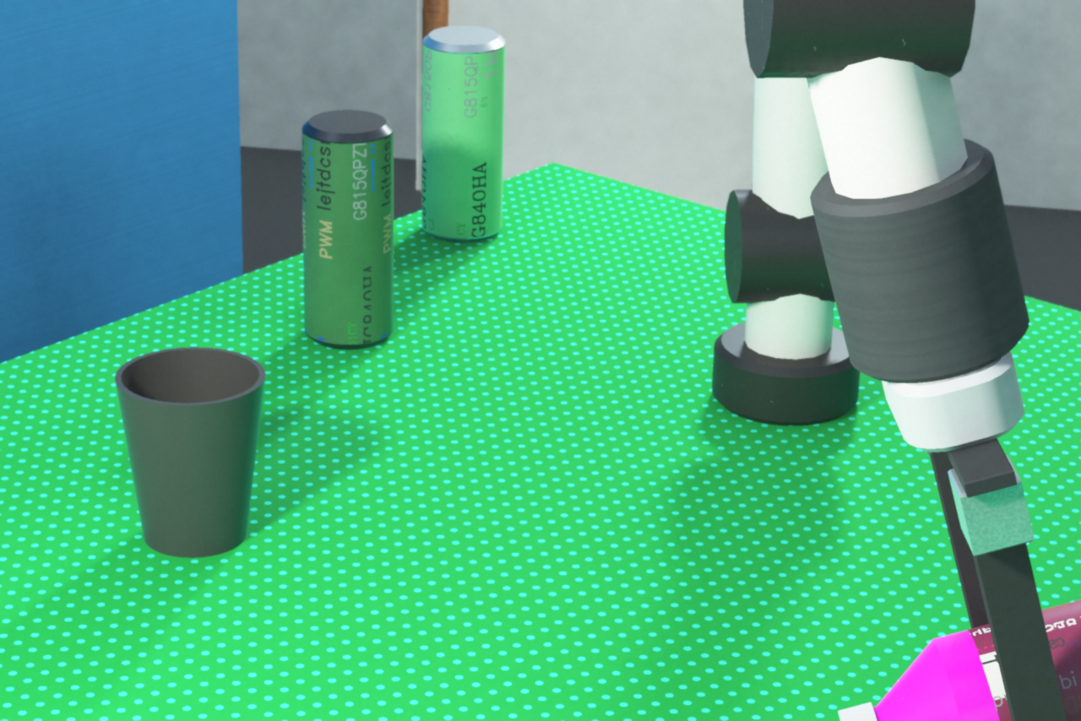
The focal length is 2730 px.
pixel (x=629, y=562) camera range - 1.37 meters.
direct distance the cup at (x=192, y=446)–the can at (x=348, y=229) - 0.29 meters.
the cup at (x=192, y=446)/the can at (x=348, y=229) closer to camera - The cup.
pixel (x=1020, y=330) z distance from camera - 0.98 meters.
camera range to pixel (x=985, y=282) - 0.96 meters.
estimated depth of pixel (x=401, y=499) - 1.43 meters.
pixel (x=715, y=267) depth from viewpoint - 1.76 meters.
